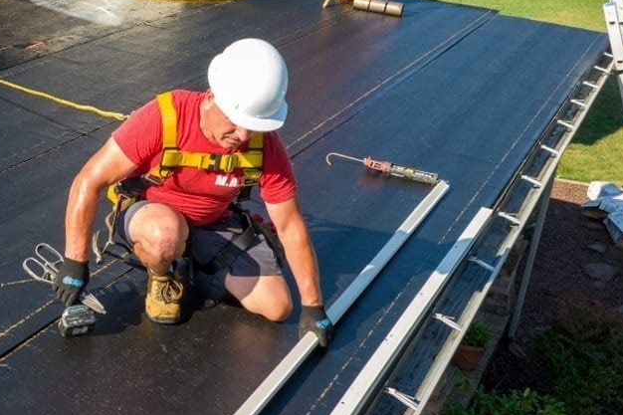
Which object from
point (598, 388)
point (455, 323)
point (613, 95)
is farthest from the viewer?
point (613, 95)

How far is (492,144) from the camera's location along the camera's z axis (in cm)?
623

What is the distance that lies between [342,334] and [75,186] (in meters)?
1.44

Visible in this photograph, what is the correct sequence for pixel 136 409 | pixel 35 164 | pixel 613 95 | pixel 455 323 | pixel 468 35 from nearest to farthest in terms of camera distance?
1. pixel 136 409
2. pixel 455 323
3. pixel 35 164
4. pixel 468 35
5. pixel 613 95

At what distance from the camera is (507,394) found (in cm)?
733

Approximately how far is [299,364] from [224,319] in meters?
0.48

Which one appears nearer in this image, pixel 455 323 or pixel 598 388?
pixel 455 323

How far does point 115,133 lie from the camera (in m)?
3.20

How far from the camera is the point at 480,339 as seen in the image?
6759 mm

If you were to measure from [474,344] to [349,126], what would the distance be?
7.14 feet

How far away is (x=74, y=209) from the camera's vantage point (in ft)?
10.4

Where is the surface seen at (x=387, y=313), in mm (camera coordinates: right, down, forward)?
(385, 539, 4022)

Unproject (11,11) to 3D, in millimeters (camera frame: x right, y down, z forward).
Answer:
(-2966, -1938, 7868)

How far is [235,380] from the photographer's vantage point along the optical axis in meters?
3.36

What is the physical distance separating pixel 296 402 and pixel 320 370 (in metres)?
0.26

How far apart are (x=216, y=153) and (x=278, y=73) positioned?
455 mm

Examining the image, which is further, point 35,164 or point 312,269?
point 35,164

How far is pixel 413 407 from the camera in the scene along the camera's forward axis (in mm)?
3440

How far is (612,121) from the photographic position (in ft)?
43.3

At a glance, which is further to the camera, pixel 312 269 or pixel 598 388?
pixel 598 388

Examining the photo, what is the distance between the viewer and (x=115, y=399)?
10.3ft

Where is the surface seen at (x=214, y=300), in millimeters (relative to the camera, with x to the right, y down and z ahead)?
(-466, 445, 3820)

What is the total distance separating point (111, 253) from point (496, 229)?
8.75ft
